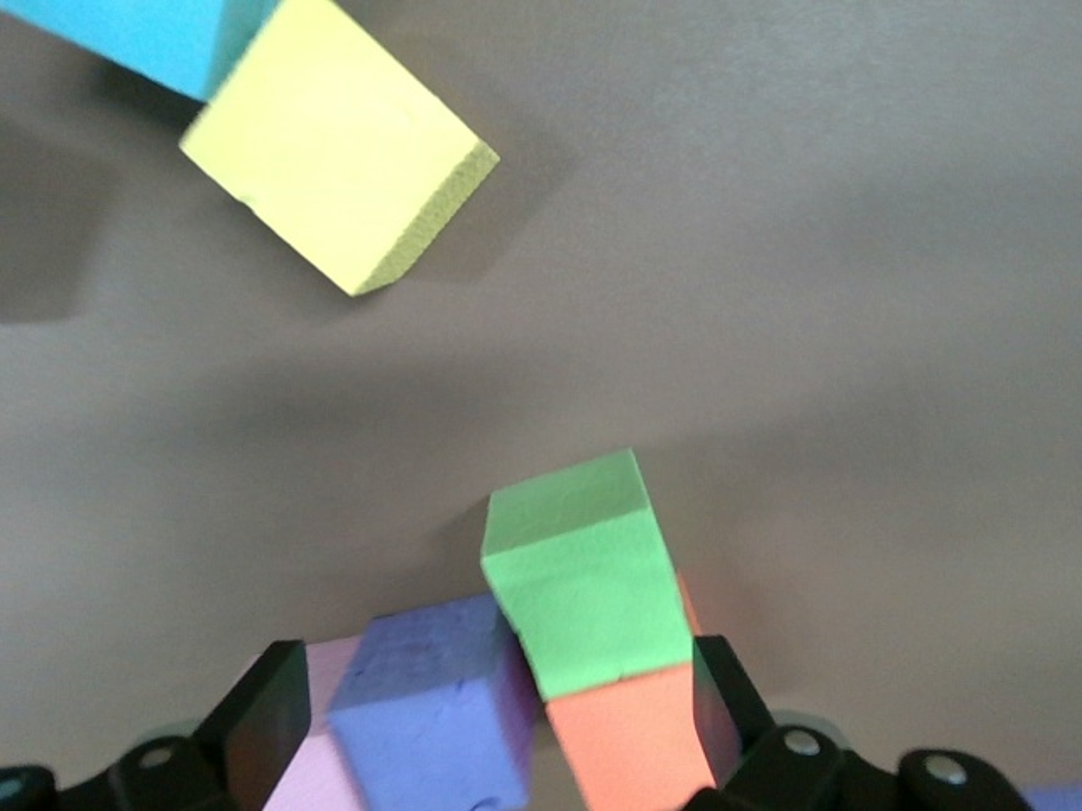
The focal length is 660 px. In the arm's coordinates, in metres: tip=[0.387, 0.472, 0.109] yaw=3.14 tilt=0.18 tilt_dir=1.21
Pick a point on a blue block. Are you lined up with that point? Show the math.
Blue block: pixel (433, 708)
Where the gripper would land: (520, 543)
Offset right in the image ≈ -0.032 m
Offset up in the image ≈ -0.063 m
Image right, in the arm's axes = (cos(yaw), sin(yaw)) = (cos(3.14), sin(3.14)) = (-1.000, 0.002)
Image up, in the arm's axes = (-sin(yaw), cos(yaw)) = (-0.002, -1.000)
Move = offset right * image right + offset up * image up = -0.032 * (-1.000, 0.002) + (-0.063) * (-0.002, -1.000) = (0.032, 0.063) m
Goal = tip + move = (0.387, 0.472) + (0.032, 0.063) = (0.419, 0.535) m
Length of the move = sqrt(0.032^2 + 0.063^2) = 0.071 m
Lined up (within 0.02 m)? 0.071 >= 0.02, so no
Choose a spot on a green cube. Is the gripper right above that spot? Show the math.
Green cube: pixel (577, 565)
Where the gripper would land: (520, 543)
Offset right in the image ≈ 0.019 m
Offset up in the image ≈ -0.005 m
Image right, in the arm's axes = (cos(yaw), sin(yaw)) = (cos(3.14), sin(3.14)) = (-1.000, 0.002)
Image up, in the arm's axes = (-sin(yaw), cos(yaw)) = (-0.002, -1.000)
Move = offset right * image right + offset up * image up = 0.019 * (-1.000, 0.002) + (-0.005) * (-0.002, -1.000) = (-0.019, 0.005) m
Goal = tip + move = (0.387, 0.472) + (-0.019, 0.005) = (0.368, 0.477) m
Length of the move = sqrt((-0.019)^2 + 0.005^2) = 0.01965 m
Lined up (within 0.02 m)? 0.01965 < 0.02, so yes
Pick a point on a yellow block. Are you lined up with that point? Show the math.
Yellow block: pixel (322, 134)
Where the gripper would land: (520, 543)
Offset right in the image ≈ -0.052 m
Offset up in the image ≈ 0.127 m
Image right, in the arm's axes = (cos(yaw), sin(yaw)) = (cos(3.14), sin(3.14)) = (-1.000, 0.002)
Image up, in the arm's axes = (-sin(yaw), cos(yaw)) = (-0.002, -1.000)
Move = offset right * image right + offset up * image up = -0.052 * (-1.000, 0.002) + 0.127 * (-0.002, -1.000) = (0.052, -0.127) m
Goal = tip + move = (0.387, 0.472) + (0.052, -0.127) = (0.439, 0.345) m
Length of the move = sqrt(0.052^2 + (-0.127)^2) = 0.137 m
Lined up (within 0.02 m)? 0.137 >= 0.02, so no
